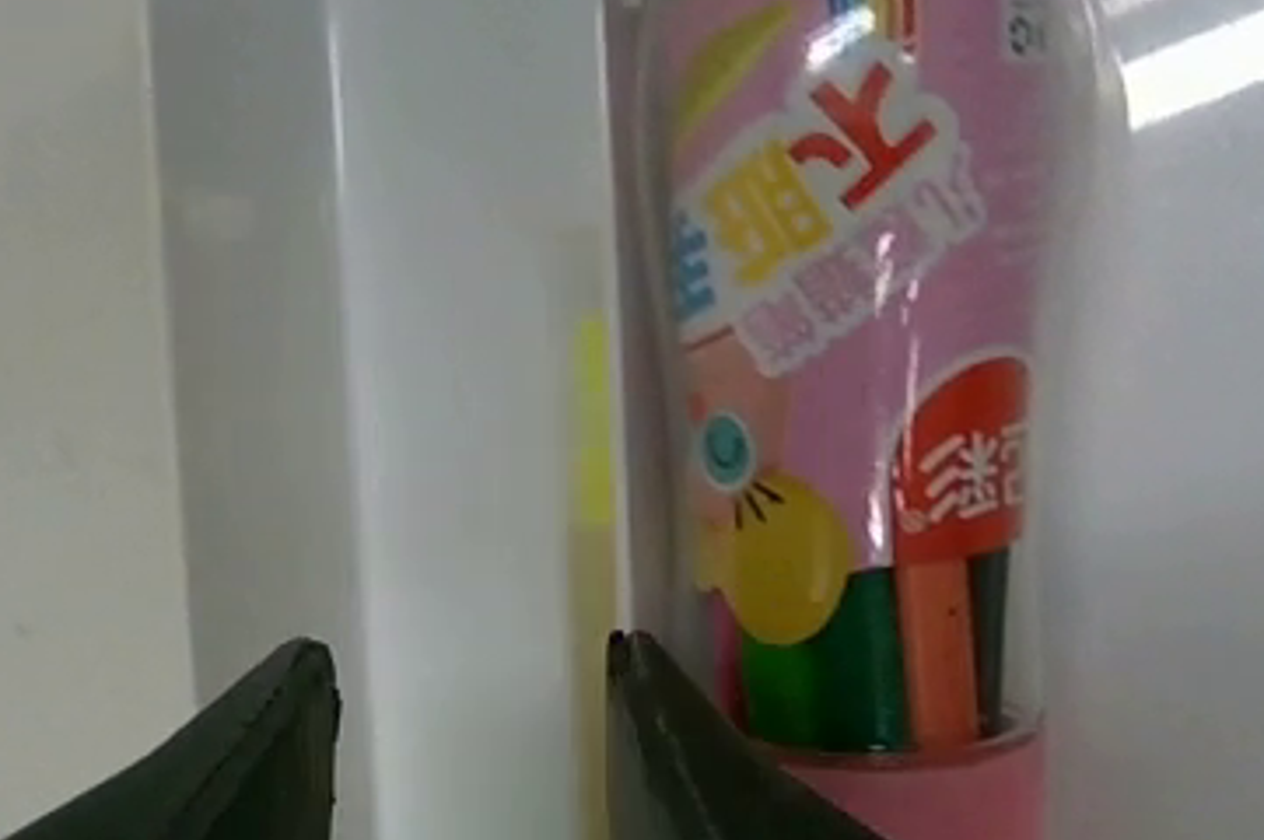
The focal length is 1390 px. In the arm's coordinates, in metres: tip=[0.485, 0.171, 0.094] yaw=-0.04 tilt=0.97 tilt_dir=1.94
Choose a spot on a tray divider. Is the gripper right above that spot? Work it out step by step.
Tray divider: pixel (446, 337)
Spot straight below the gripper: (672, 615)
Offset right in the picture ≈ -0.037 m
Offset up in the picture ≈ 0.042 m
Picture right, in the arm's axes = (cos(yaw), sin(yaw)) = (cos(-0.04), sin(-0.04)) = (0.999, -0.040)
Picture up, in the arm's axes = (-sin(yaw), cos(yaw)) = (0.040, 0.999)
Move = offset right · picture right + offset up · picture up = -0.037 · (0.999, -0.040) + 0.042 · (0.040, 0.999) = (-0.035, 0.043) m
Target = tip + move = (0.485, 0.171) + (-0.035, 0.043) = (0.450, 0.214) m
Length of the move = √((-0.035)² + 0.043²) = 0.055 m
Lined up (within 0.02 m)? 0.055 ≥ 0.02, so no
